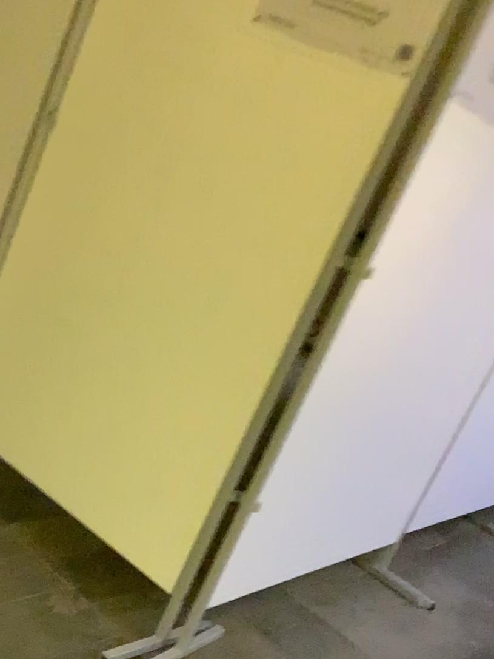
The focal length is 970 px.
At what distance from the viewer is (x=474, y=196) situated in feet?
7.97

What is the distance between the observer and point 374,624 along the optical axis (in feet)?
9.78

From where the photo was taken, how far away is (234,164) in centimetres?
227

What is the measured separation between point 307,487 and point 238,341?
482 mm

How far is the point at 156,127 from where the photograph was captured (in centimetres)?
240

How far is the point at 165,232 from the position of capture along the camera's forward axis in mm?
2371

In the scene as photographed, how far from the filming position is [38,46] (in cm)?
252

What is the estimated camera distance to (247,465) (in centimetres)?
222

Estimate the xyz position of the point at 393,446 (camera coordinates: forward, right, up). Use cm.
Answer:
(287, 43, -35)

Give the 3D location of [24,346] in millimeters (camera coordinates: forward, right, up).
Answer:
(2599, -605, -45)

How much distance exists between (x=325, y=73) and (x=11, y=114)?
2.94 feet

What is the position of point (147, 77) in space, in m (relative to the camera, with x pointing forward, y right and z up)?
(2.42, -0.25, 0.62)

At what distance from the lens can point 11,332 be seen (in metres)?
2.63

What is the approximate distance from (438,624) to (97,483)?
54.7 inches

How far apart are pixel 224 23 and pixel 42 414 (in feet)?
3.58

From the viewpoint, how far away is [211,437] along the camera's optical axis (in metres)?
2.28
